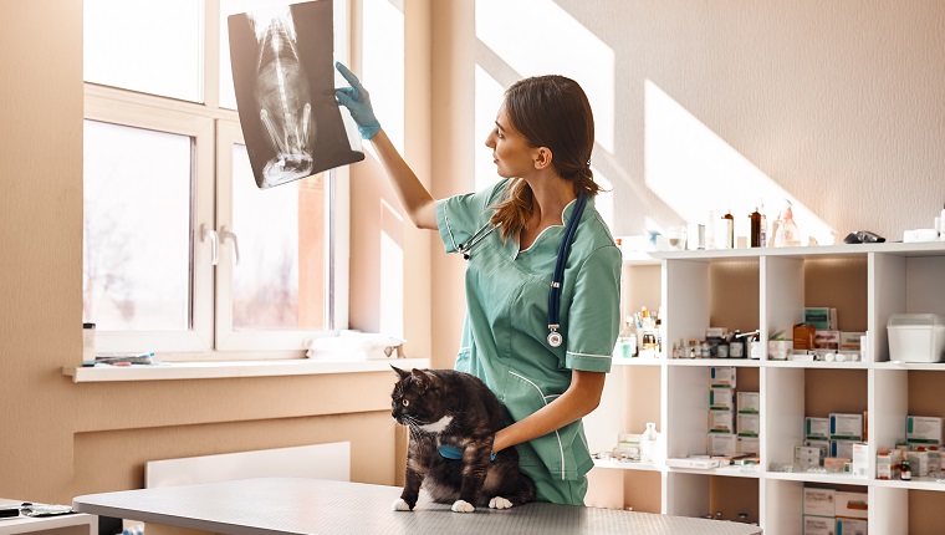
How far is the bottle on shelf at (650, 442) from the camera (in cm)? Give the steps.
Endpoints: (650, 422), (647, 463)
Actual span: about 15.0 cm
Span in pixels = sqrt((650 - 647)^2 + (463 - 422)^2) = 41 px
Focal length: about 1090 px
Distance from the camera = focal length * actual span / span in pixels = 1090 * 15.0 / 41 = 398.8 cm
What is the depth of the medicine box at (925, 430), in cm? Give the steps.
Endpoints: (905, 430), (944, 430)
Actual span: about 13.0 cm
Span in pixels = 944 - 905 = 39 px
Distance from the camera = focal length * actual span / span in pixels = 1090 * 13.0 / 39 = 363.3 cm
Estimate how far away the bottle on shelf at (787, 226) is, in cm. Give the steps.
Endpoints: (784, 199), (787, 246)
Actual span: about 16.3 cm
Span in pixels = sqrt((787 - 784)^2 + (246 - 199)^2) = 47 px
Distance from the camera = focal length * actual span / span in pixels = 1090 * 16.3 / 47 = 378.0 cm
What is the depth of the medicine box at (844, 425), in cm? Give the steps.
Endpoints: (829, 426), (863, 426)
Actual span: about 11.8 cm
Span in pixels = 863 - 829 = 34 px
Distance from the camera = focal length * actual span / span in pixels = 1090 * 11.8 / 34 = 378.3 cm
